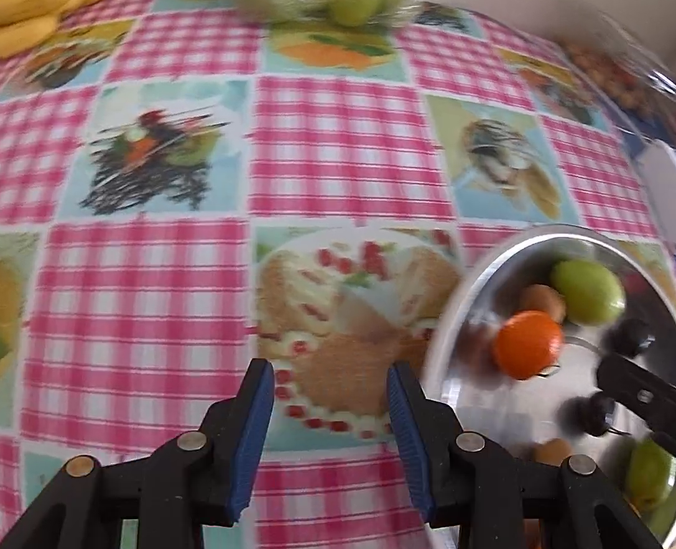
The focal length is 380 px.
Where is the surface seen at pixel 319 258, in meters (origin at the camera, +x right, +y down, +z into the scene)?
(-0.009, -0.008, 0.197)

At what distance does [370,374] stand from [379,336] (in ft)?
0.065

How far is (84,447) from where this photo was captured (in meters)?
0.136

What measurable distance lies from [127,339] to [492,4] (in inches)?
20.07

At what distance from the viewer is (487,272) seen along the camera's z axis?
17.4cm

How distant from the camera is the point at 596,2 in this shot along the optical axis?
329mm

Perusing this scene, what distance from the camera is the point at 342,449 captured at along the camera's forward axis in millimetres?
160

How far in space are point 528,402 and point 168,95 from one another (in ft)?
0.983

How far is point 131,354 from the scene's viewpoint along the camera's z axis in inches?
6.29

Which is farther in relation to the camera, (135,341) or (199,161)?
(199,161)

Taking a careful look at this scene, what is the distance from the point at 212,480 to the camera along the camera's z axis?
0.227ft

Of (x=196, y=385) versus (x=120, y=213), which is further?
(x=120, y=213)

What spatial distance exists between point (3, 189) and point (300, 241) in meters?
0.207

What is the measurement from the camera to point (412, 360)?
0.183 metres

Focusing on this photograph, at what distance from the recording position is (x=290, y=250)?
0.641 ft

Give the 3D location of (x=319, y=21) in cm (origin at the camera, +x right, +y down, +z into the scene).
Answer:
(-1.5, -22.8, 28.9)

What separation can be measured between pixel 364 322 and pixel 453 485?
12.1 cm

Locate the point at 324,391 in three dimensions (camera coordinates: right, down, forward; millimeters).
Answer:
(-6, 54, 171)

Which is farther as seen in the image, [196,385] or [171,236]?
[171,236]

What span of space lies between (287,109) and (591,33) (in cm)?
47.1

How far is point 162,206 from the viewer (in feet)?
0.633
